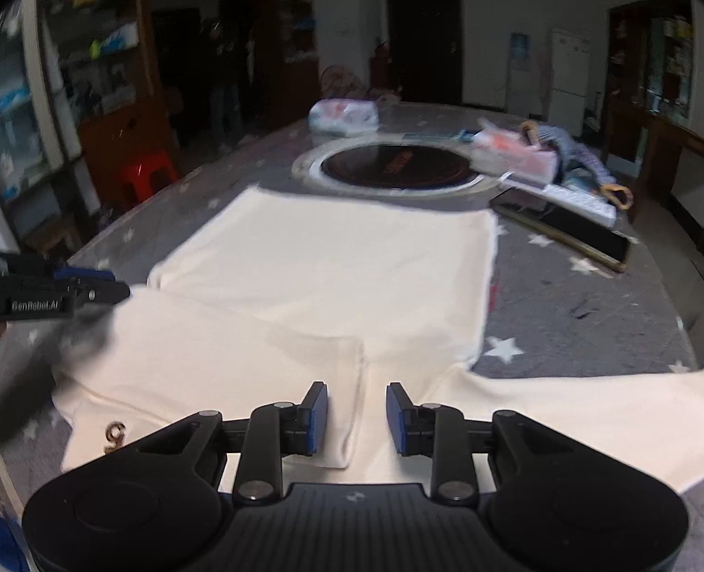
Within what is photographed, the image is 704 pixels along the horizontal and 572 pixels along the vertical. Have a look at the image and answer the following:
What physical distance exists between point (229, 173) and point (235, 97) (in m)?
3.20

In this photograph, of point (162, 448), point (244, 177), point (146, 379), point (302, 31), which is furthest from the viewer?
point (302, 31)

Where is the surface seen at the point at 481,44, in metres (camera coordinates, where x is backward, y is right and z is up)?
(-3.500, 1.713, 3.286)

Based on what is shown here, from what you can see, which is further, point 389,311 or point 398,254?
point 398,254

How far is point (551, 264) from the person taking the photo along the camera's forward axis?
269mm

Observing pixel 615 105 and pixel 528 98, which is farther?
pixel 528 98

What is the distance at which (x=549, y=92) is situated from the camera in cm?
324.5

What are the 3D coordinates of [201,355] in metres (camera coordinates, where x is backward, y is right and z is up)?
(-0.199, -0.096, -0.043)

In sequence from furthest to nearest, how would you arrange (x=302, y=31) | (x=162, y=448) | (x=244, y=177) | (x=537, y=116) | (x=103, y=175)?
(x=537, y=116) > (x=302, y=31) > (x=103, y=175) > (x=244, y=177) > (x=162, y=448)

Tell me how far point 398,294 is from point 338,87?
14.294 ft

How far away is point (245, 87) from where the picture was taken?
336.6 centimetres

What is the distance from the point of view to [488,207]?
35.4cm

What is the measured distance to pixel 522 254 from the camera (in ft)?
0.93

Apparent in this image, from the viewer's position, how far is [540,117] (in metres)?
3.70

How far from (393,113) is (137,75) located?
2058mm

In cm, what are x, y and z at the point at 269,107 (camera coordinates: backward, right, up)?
(-348.8, -94.6, 207.6)

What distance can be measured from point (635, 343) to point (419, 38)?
494.7 centimetres

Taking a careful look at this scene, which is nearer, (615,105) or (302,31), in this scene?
(615,105)

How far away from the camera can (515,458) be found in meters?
0.06

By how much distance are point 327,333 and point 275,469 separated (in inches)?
6.08

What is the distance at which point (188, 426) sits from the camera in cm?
7.4

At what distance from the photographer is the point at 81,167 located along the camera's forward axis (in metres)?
1.31

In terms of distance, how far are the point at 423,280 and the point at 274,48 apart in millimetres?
3962
